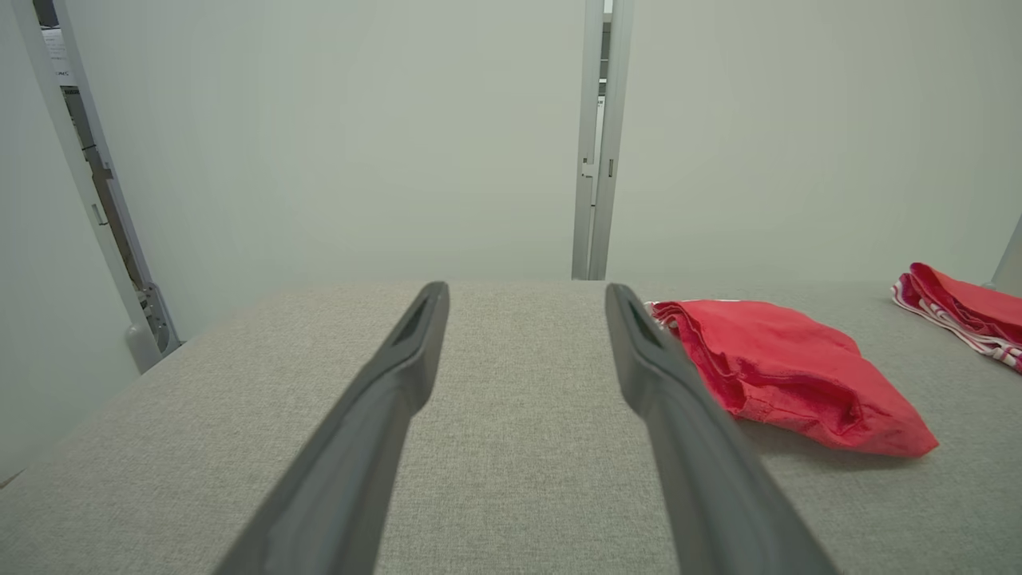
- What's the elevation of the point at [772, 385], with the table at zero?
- roughly 4.9 cm
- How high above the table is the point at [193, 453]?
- roughly 0.0 cm
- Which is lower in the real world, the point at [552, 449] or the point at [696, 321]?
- the point at [552, 449]
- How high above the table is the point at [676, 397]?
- roughly 18.4 cm
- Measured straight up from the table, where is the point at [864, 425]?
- roughly 3.4 cm
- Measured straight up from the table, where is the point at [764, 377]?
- roughly 5.5 cm
